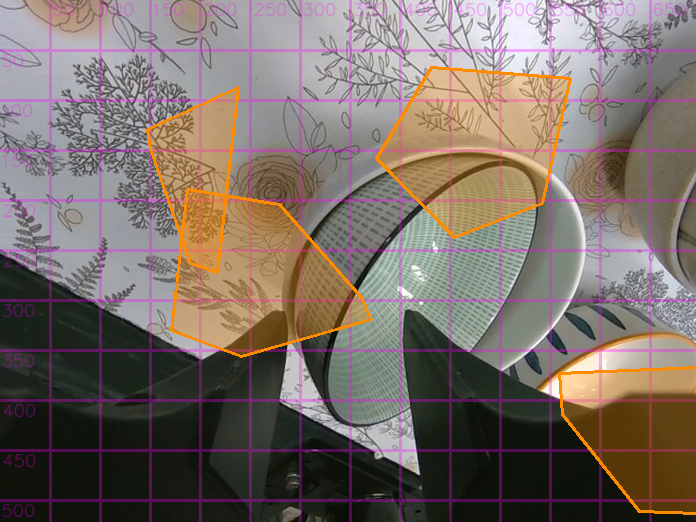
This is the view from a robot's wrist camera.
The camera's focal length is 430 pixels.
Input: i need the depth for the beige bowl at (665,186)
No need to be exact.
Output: Estimated at 7 inches.
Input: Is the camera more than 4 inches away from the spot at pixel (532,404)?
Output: No.
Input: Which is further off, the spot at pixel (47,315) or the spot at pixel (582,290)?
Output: The spot at pixel (582,290) lies farther out.
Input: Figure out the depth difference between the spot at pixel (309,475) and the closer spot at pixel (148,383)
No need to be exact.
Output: It's 3 inches farther away.
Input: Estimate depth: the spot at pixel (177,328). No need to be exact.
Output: The camera is 9 inches from the spot at pixel (177,328).
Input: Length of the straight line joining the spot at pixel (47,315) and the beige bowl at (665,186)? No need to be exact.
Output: It's about 11 inches.
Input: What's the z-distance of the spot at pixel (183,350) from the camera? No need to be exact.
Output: The spot at pixel (183,350) sits about 10 inches away.
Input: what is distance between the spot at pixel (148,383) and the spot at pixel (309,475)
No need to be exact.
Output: approx 6 inches
